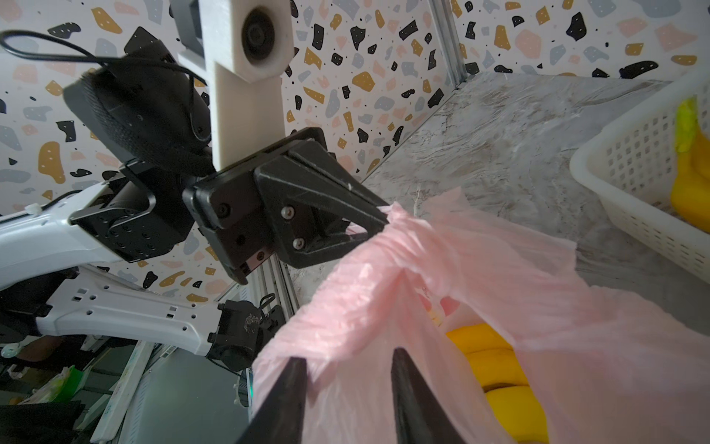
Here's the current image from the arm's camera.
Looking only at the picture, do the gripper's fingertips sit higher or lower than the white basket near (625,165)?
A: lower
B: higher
A
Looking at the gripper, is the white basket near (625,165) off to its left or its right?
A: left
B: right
B
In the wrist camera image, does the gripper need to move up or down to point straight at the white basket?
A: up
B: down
A
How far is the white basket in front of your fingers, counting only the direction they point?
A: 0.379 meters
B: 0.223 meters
B
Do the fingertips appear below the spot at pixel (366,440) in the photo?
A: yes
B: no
B
